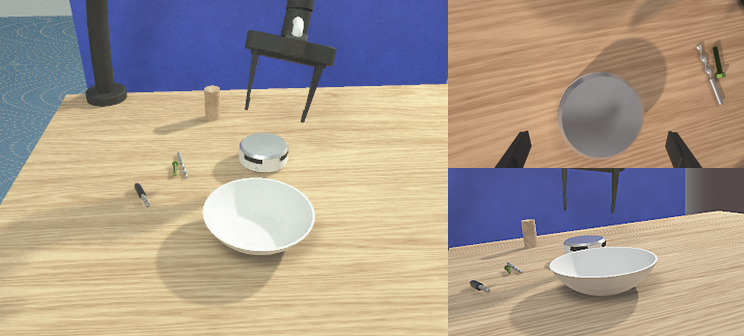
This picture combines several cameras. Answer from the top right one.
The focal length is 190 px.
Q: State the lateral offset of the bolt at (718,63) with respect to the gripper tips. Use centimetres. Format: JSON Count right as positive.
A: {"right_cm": 14.3}
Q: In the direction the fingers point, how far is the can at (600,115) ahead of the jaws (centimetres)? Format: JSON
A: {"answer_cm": 5.1}
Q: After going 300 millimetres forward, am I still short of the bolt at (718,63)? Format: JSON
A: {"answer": false}
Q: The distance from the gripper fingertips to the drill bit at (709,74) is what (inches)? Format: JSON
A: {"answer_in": 6.9}
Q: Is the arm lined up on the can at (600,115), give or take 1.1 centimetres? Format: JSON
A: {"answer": false}
